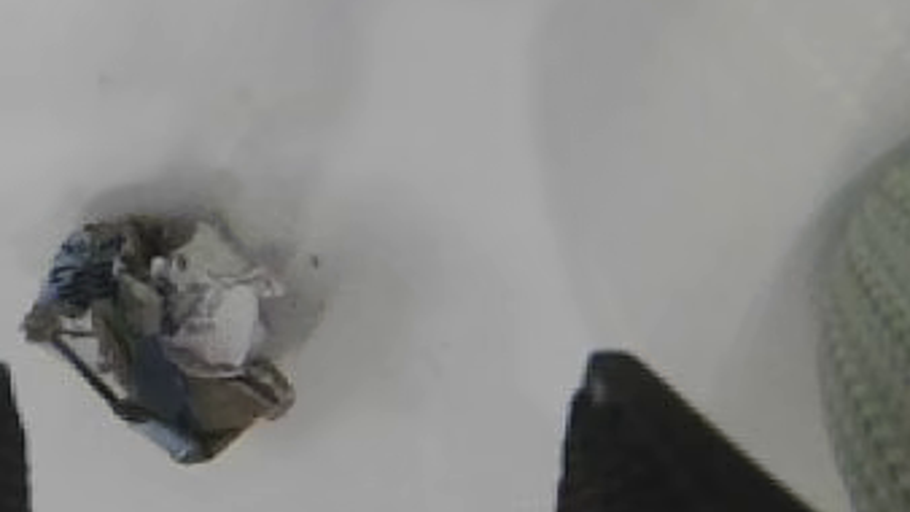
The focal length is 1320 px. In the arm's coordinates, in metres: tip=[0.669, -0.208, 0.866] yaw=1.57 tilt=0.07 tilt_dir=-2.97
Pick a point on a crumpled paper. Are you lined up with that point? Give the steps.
Crumpled paper: pixel (168, 335)
Going straight down, the gripper lands at: (284, 113)
Gap right in the picture ≈ -0.016 m
Gap up in the picture ≈ -0.025 m
Picture right, in the arm's axes = (cos(yaw), sin(yaw)) = (cos(1.57), sin(1.57)) = (0.001, 1.000)
Picture up, in the arm's axes = (-sin(yaw), cos(yaw)) = (-1.000, 0.001)
Move = gap right * picture right + gap up * picture up = -0.016 * (0.001, 1.000) + (-0.025) * (-1.000, 0.001) = (0.025, -0.016) m
Goal = tip + move = (0.669, -0.208) + (0.025, -0.016) = (0.694, -0.224) m
Length of the move = sqrt(0.025^2 + (-0.016)^2) = 0.030 m
Lined up (within 0.02 m)? 0.030 >= 0.02, so no
